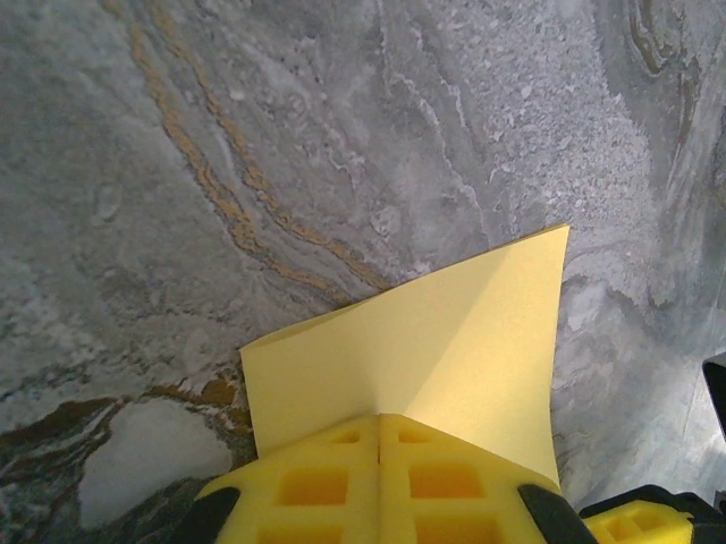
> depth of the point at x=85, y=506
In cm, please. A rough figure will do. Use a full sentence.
Relative to the camera, the point at x=85, y=506 sits at a depth of 6 cm.
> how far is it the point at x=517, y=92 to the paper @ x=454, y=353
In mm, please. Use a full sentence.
A string stretched from the point at x=517, y=92 to the paper @ x=454, y=353 would measure 61 mm.
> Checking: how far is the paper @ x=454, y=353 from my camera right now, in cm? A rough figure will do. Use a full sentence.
The range from the camera to the paper @ x=454, y=353 is 11 cm.
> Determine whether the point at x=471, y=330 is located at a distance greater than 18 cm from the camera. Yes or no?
no
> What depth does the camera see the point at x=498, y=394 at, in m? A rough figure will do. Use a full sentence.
The depth of the point at x=498, y=394 is 0.12 m.
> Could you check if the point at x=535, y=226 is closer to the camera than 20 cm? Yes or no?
yes
